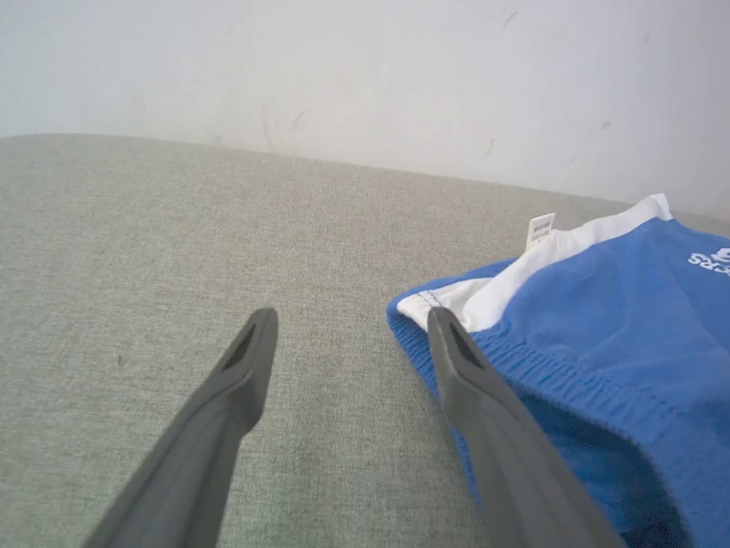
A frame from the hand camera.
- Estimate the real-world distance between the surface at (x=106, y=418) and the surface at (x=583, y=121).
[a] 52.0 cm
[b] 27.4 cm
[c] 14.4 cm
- a
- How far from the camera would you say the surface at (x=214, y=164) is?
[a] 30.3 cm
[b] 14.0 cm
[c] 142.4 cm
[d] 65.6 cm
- a
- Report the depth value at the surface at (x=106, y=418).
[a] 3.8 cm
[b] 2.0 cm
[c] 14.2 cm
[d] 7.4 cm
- c
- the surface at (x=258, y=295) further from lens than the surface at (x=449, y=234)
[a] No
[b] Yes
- a
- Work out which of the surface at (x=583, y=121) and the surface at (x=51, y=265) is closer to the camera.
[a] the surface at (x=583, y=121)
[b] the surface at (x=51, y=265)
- b
